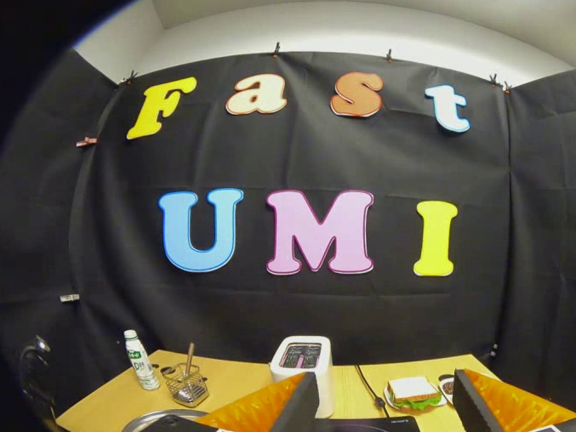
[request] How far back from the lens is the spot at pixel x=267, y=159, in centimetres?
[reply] Roughly 94.4 centimetres.
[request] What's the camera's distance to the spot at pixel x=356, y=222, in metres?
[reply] Roughly 0.894 metres.
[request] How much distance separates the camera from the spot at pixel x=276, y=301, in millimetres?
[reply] Close to 893 millimetres.
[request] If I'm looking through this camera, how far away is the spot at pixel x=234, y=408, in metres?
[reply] It's roughly 0.096 metres from the lens.
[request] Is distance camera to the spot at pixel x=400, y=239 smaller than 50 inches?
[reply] Yes.
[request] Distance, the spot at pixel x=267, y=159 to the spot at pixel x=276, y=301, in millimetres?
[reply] That's roughly 547 millimetres.
